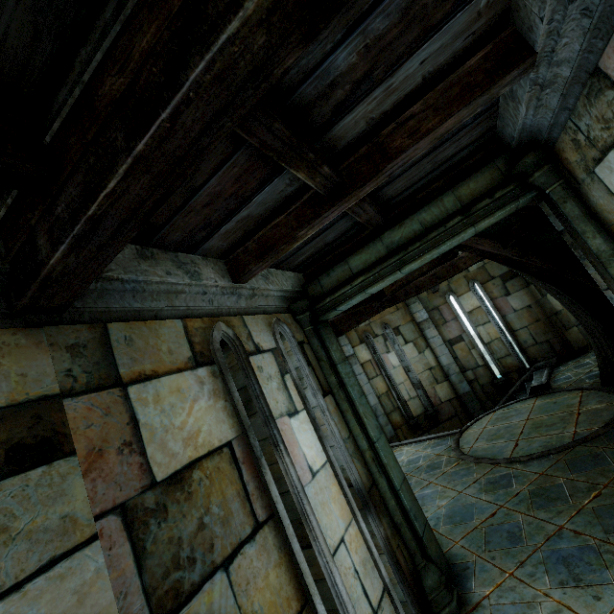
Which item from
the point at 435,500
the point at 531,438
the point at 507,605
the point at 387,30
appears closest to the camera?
the point at 387,30

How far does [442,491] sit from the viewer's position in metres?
5.82

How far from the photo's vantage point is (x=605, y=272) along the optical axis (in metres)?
3.00

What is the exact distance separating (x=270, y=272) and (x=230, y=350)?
4.30 ft

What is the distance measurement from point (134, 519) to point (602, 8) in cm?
359

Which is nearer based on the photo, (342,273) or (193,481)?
(193,481)

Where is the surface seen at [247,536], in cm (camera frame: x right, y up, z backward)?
(-41, -159, -213)

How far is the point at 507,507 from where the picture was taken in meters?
4.56

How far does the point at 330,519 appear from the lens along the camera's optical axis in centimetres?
284

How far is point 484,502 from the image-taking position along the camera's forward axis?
4945 mm

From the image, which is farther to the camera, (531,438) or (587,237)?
(531,438)

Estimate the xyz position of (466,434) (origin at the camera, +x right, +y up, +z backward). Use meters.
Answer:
(4.12, -3.28, -7.92)

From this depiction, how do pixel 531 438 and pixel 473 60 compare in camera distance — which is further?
pixel 531 438

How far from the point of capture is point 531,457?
548 centimetres

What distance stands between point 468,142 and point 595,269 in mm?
1802

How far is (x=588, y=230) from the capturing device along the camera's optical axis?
288cm

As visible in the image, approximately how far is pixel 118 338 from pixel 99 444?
2.27ft

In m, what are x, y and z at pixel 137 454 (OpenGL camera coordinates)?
(-1.02, -0.88, -1.84)

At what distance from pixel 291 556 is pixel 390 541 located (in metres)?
1.68

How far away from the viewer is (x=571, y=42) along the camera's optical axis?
1831 mm

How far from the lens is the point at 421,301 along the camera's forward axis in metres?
12.0

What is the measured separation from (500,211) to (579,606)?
387 cm

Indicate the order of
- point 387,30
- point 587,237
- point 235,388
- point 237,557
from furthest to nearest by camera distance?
point 587,237 → point 235,388 → point 237,557 → point 387,30
